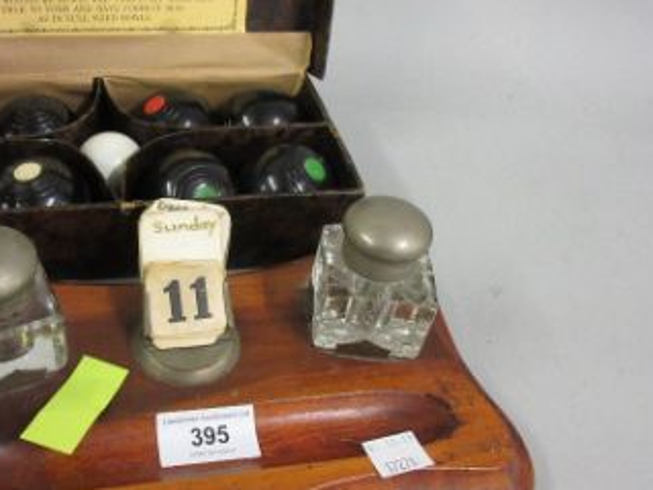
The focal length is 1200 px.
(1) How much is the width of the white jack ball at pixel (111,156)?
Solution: ~30 mm.
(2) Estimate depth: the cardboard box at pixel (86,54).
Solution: ~668 mm.
